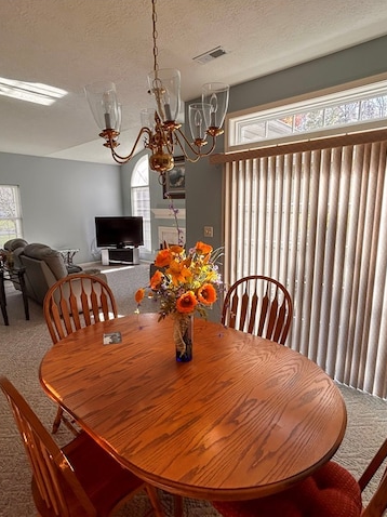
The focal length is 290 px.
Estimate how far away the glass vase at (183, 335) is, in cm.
135.1
